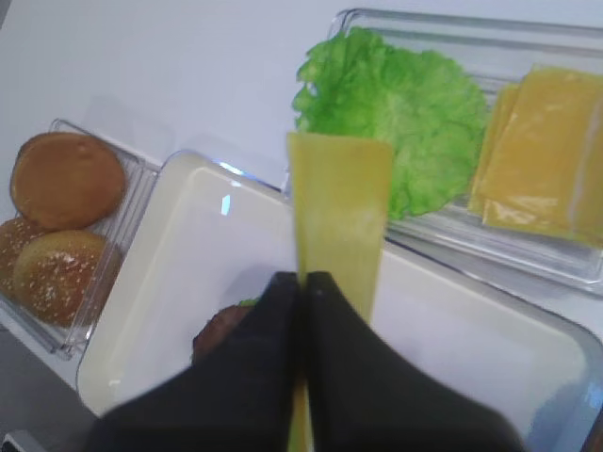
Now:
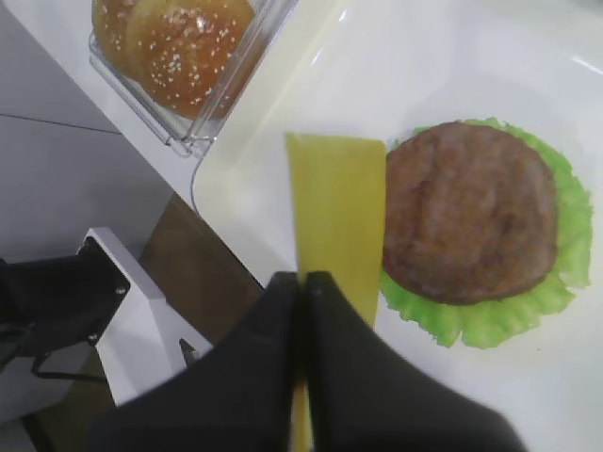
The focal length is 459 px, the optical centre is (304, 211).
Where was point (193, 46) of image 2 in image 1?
[63, 279]
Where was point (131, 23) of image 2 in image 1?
[16, 270]
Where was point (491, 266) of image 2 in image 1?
hidden
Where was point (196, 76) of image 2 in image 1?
[68, 298]
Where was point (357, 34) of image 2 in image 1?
[181, 246]
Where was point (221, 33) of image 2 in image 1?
[83, 265]
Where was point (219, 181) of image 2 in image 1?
[100, 371]
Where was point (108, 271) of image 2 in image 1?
out of view
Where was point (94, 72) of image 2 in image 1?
[1, 298]
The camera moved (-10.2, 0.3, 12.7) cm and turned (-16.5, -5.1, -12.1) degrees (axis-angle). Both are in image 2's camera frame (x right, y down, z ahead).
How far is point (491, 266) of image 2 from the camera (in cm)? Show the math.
Same point in image 1: hidden, so can't triangulate
Depth ~ 21.8 cm
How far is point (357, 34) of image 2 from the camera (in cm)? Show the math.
Same point in image 1: (181, 246)
Lens distortion: small
Corrected for the turn = (181, 246) rotated by (16.5, 5.1, 12.1) degrees = (231, 91)
Disparity in x = 231 - 357 = -126 px
Pixels from centre = 231 - 304 = -73 px
Depth = (focal length * move right - pixels from centre * move ahead) / disparity = (459 * (-10.2) - (-73) * 12.7) / (-126) = (-4681.8 - (-927.1)) / (-126) = -3754.7 / (-126) = 29.8 cm
